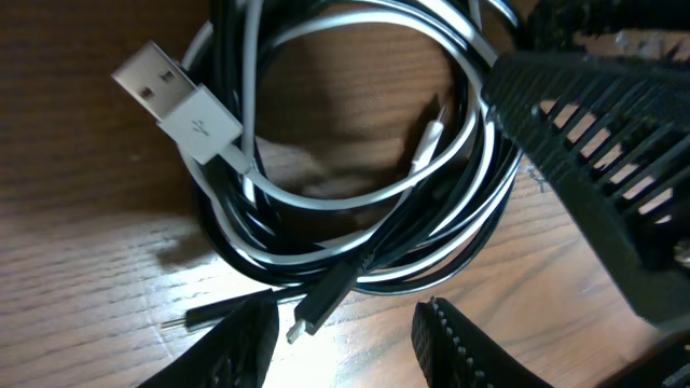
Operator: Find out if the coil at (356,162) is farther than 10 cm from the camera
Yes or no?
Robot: Yes.
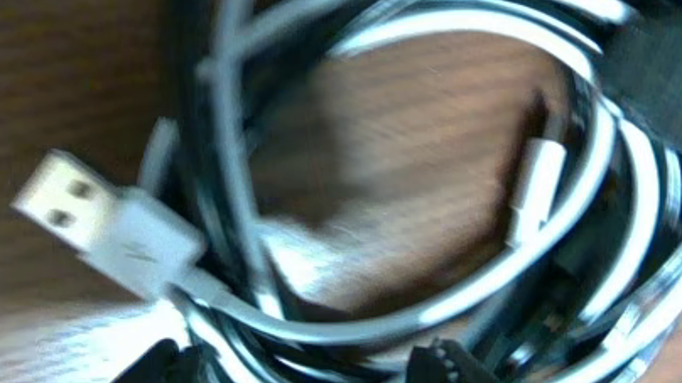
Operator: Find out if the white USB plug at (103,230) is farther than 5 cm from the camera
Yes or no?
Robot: Yes.
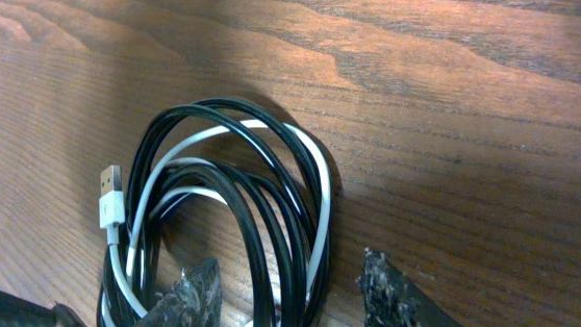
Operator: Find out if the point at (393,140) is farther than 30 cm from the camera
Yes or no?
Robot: No.
